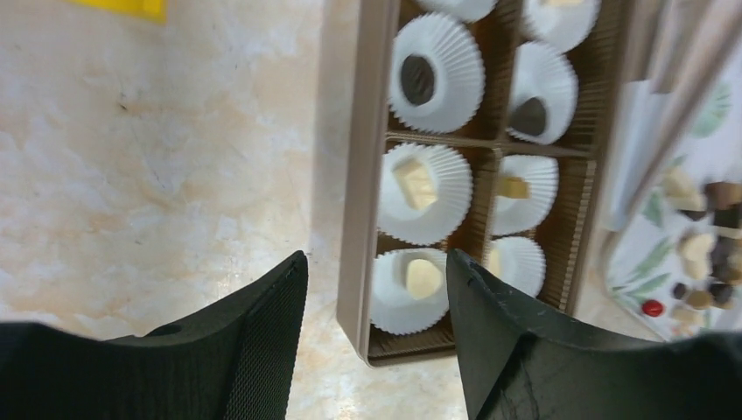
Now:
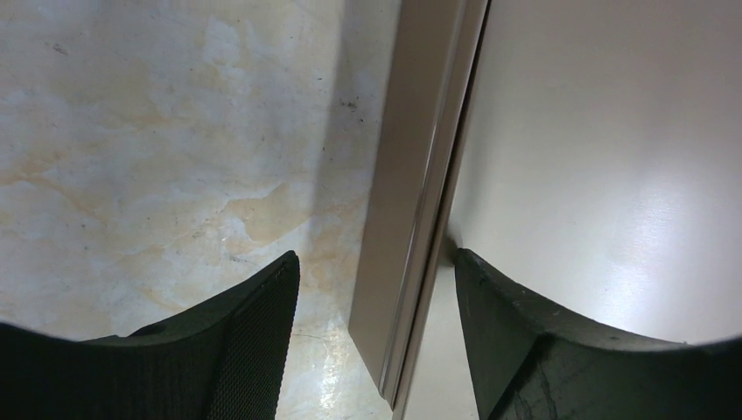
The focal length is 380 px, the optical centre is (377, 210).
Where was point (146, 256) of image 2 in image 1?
hidden
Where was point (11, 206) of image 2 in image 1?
[98, 331]
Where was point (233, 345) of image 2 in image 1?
on the gripper
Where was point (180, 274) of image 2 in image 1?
hidden
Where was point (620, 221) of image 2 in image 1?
hidden
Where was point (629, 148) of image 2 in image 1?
hidden
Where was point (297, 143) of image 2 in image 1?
hidden
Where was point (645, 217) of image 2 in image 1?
hidden
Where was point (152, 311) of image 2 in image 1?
hidden
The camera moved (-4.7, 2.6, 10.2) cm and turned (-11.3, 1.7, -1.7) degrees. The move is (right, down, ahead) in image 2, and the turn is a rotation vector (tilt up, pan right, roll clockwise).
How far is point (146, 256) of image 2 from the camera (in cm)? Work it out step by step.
Same point in image 1: hidden, so can't triangulate
Depth ≈ 17.3 cm
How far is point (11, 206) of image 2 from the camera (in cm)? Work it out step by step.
Same point in image 1: (98, 331)
Lens distortion: small
Corrected for the turn = (98, 331) rotated by (11.3, -1.7, 1.7) degrees = (90, 246)
Disparity in x = 90 - 11 = 79 px
Pixels from centre = 90 - 377 = -287 px
Depth = (focal length × move right - pixels from centre × move ahead) / disparity = (380 × (-4.7) - (-287) × 10.2) / 79 = (-1786 - (-2927.4)) / 79 = 1141.4 / 79 = 14.4 cm
